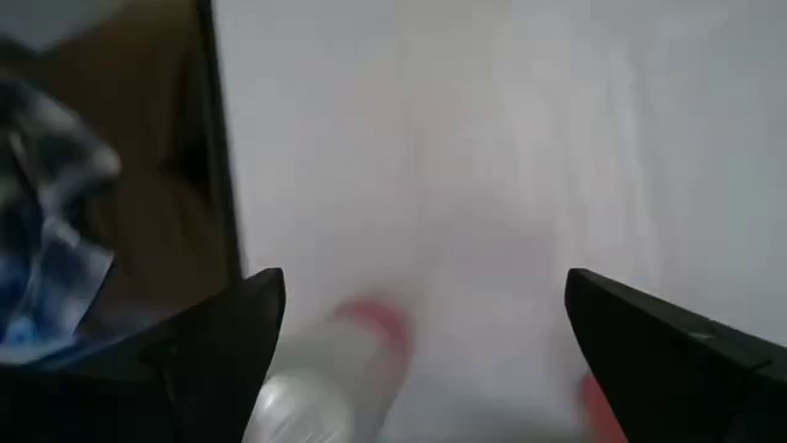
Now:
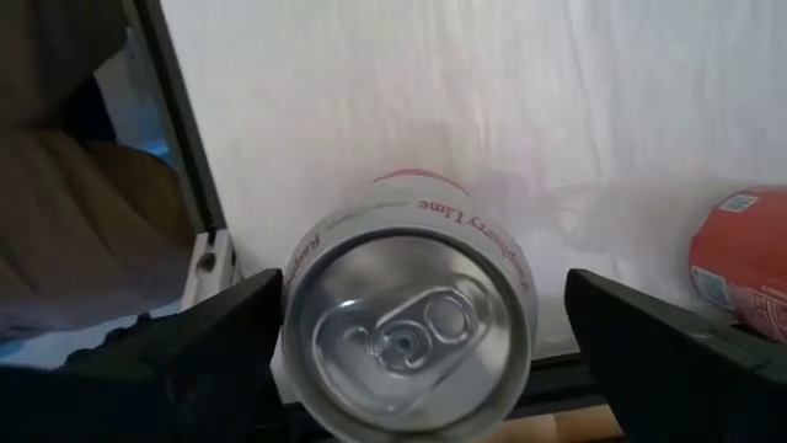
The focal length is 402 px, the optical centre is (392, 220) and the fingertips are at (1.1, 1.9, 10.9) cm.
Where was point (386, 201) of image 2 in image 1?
[312, 357]
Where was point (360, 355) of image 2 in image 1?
out of view
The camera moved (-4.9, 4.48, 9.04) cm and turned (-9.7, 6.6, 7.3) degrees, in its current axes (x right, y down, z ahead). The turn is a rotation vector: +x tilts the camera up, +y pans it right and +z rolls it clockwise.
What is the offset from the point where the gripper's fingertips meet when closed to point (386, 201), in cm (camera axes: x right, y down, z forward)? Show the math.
Match in image 1: (312, 357)
Lens distortion: small
Without the rotation = (312, 357) rotated by (9.7, -6.6, -7.3) degrees = (281, 299)
Parallax in x = 281 − 386 = -105 px
Pixels from centre = 281 − 392 = -111 px
Depth = (focal length × move right − pixels from centre × move ahead) ÷ parallax = (402 × (-4.9) − (-111) × 9.04) ÷ (-105) = (-1969.8 − (-1003.44)) ÷ (-105) = -966.36 ÷ (-105) = 9.2 cm
Right of the camera = (x − centre x) × depth ÷ focal length = (386 − 392) × 9.2 ÷ 402 = -0.1 cm
Down from the camera = (y − centre y) × depth ÷ focal length = (201 − 220) × 9.2 ÷ 402 = -0.4 cm
From the fingertips = (right, down, depth) − fingertips = (-0.1, -0.4, 9.2) − (1.1, 1.9, 10.9) = (-1.2, -2.3, -1.7) cm
Between the fingers? no
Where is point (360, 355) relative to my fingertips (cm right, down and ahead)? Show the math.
Match in image 1: out of view, so can't triangulate
Estimated depth ≈ 9.0 cm
Right of the camera = (x − centre x) × depth ÷ focal length = (360 − 392) × 9.0 ÷ 402 = -0.7 cm
Down from the camera = (y − centre y) × depth ÷ focal length = (355 − 220) × 9.0 ÷ 402 = 3.0 cm
From the fingertips = (right, down, depth) − fingertips = (-0.7, 3.0, 9.0) − (1.1, 1.9, 10.9) = (-1.8, 1.1, -1.9) cm
Between the fingers? yes
